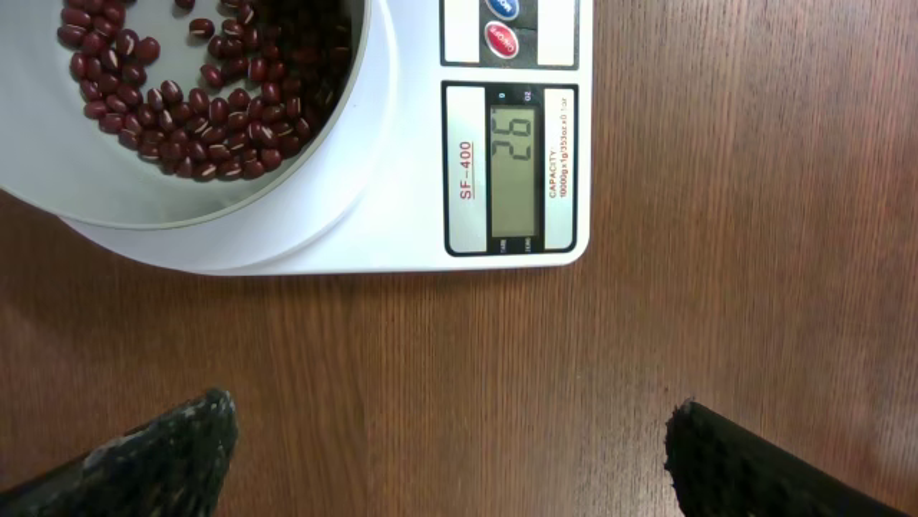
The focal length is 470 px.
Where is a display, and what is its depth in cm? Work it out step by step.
Pixel: (514, 214)
Edge pixels: (514, 106), (514, 236)
Size in the image = 236 - 106 = 130 px
True size ≈ 5.2 cm
Distance = focal length · true size / size in the image = 470 · 5.2 / 130 = 18.8 cm
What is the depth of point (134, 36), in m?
0.150
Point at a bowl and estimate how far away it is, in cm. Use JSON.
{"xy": [72, 173], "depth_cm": 13.6}
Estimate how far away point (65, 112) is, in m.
0.148
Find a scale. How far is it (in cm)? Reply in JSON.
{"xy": [441, 184], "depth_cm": 18.5}
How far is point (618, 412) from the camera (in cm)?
22.5
